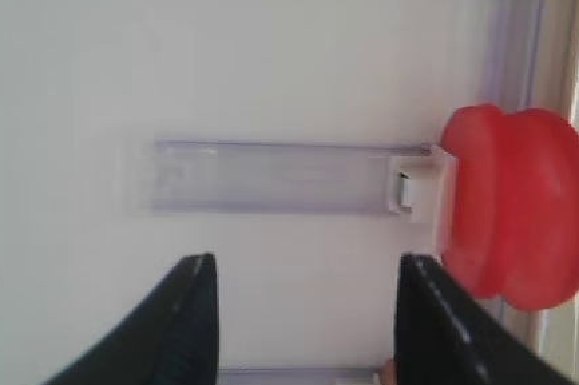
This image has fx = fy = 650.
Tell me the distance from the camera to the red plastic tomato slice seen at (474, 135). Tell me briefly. Maybe 25.7 cm.
